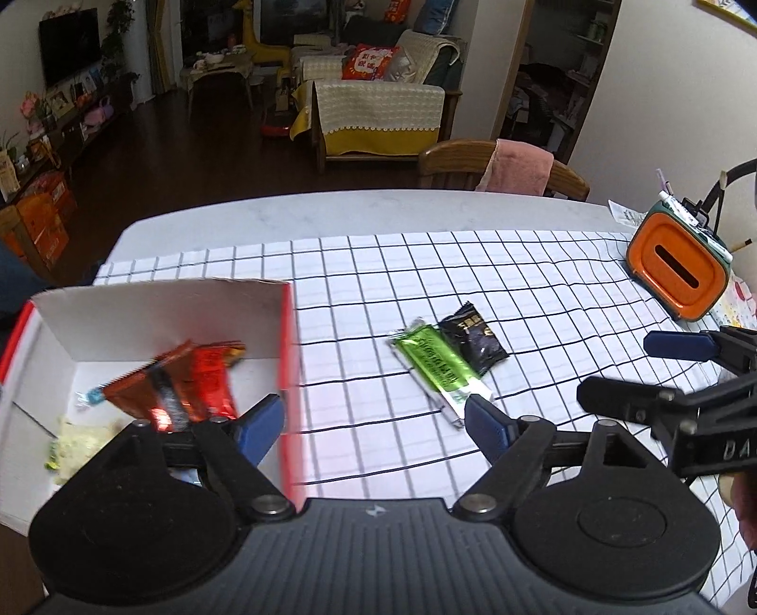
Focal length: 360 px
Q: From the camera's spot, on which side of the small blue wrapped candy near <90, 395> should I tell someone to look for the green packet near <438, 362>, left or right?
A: right
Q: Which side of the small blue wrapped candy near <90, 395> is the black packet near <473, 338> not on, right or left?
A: left
